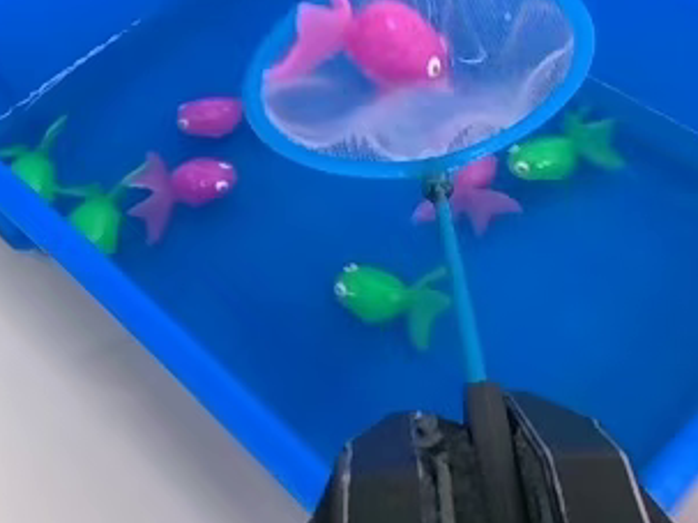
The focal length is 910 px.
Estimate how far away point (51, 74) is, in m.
0.345
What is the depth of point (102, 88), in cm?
35.0
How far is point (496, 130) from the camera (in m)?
0.201
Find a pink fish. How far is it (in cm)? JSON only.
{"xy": [199, 180], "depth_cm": 31.7}
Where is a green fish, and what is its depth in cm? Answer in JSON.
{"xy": [367, 293], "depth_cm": 28.3}
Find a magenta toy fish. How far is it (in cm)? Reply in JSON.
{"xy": [388, 40], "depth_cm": 21.9}
